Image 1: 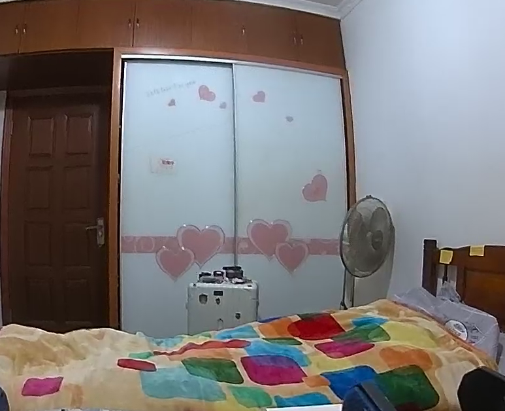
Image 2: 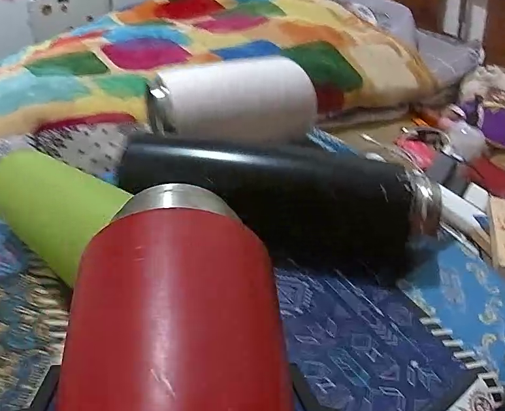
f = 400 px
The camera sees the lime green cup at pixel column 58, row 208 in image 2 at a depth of 0.20m.
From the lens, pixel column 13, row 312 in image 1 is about 2.54m away.
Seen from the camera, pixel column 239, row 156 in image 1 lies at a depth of 2.48m.
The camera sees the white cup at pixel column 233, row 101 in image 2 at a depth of 0.31m.
